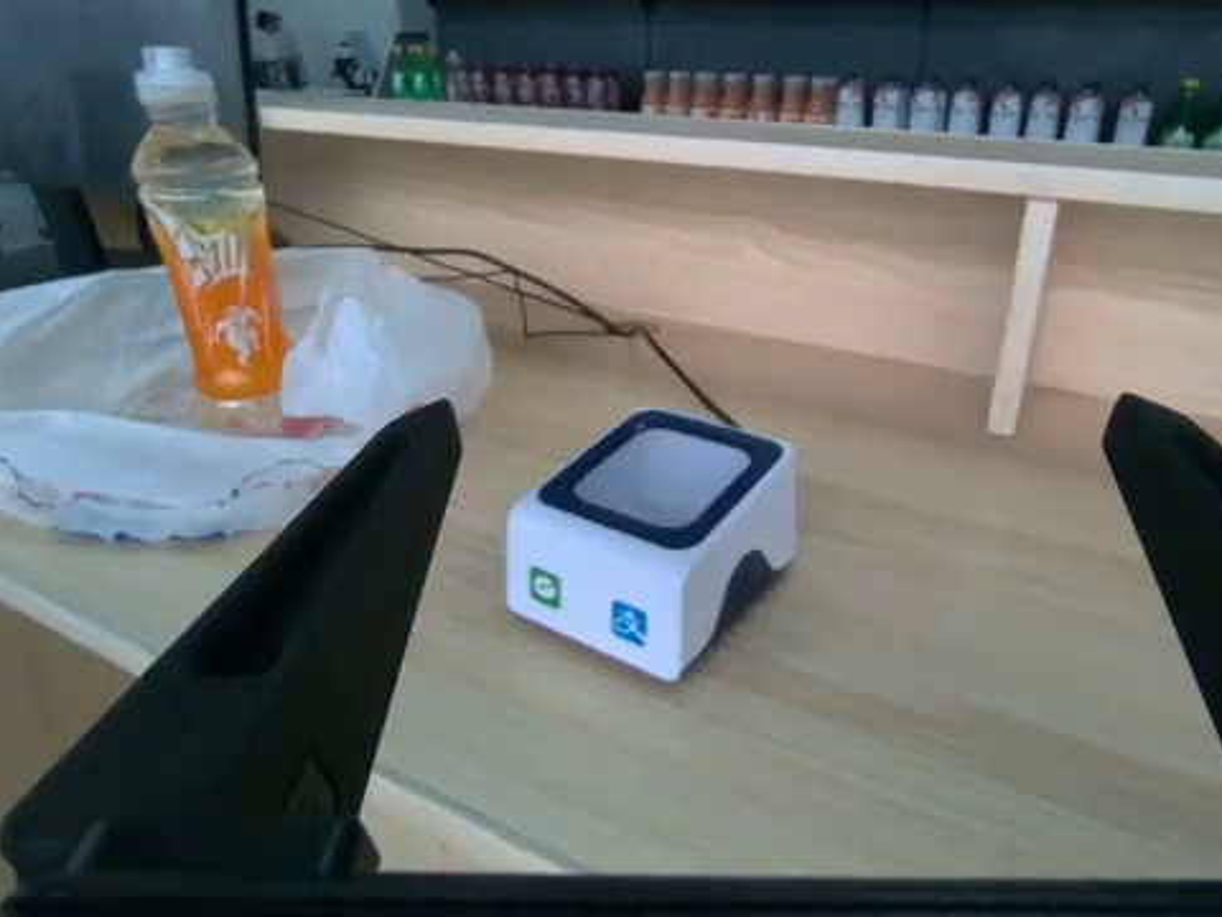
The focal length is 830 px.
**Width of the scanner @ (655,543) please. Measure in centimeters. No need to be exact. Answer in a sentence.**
The real width of the scanner @ (655,543) is roughly 11 centimeters.

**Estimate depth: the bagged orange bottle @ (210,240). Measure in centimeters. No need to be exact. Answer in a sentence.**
Seen from the camera, the bagged orange bottle @ (210,240) lies at a depth of 51 centimeters.

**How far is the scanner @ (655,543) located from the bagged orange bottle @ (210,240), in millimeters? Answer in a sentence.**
Measured in 3D, the distance from the scanner @ (655,543) to the bagged orange bottle @ (210,240) is 386 millimeters.

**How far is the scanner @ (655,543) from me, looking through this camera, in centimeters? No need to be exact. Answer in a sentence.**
The distance between the lens and the scanner @ (655,543) is 33 centimeters.

